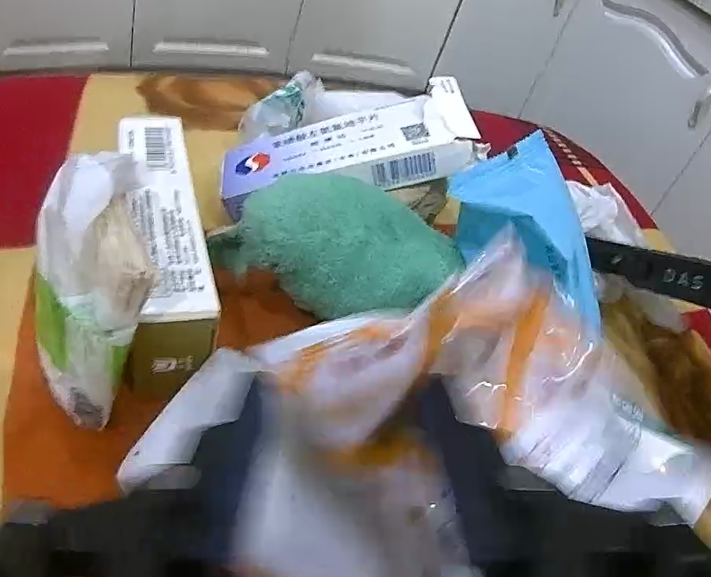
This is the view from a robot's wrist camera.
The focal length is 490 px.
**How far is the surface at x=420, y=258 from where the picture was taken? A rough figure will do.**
7 inches

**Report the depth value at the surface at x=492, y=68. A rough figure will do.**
46 inches

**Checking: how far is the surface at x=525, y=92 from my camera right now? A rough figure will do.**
42 inches

